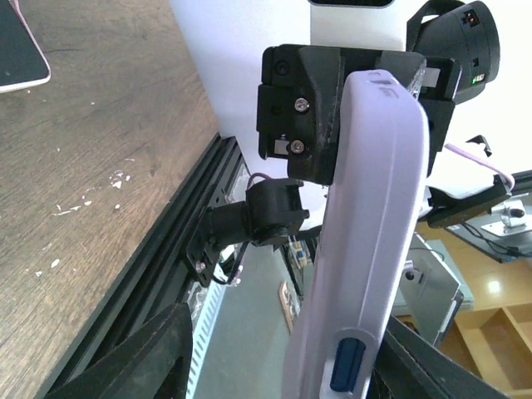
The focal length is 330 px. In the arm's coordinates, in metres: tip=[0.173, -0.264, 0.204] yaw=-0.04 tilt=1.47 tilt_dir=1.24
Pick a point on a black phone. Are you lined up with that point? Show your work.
Black phone: pixel (25, 68)
Where the gripper would land, going straight down: left of the image
Gap right in the image ≈ -0.063 m, after correcting for the viewing angle (in raw pixels, the point is right of the landing spot)
Gap up in the image ≈ 0.210 m
Image right, in the arm's axes = (cos(yaw), sin(yaw)) = (cos(-0.04), sin(-0.04)) = (0.999, -0.040)
Image up, in the arm's axes = (-sin(yaw), cos(yaw)) = (0.040, 0.999)
Move = gap right · image right + gap up · image up = -0.063 · (0.999, -0.040) + 0.210 · (0.040, 0.999) = (-0.055, 0.212) m
New position = tip + move = (0.173, -0.264) + (-0.055, 0.212) = (0.118, -0.052) m
Length of the move = √((-0.055)² + 0.212²) = 0.219 m
Lined up (within 0.02 m)? 0.219 ≥ 0.02, so no
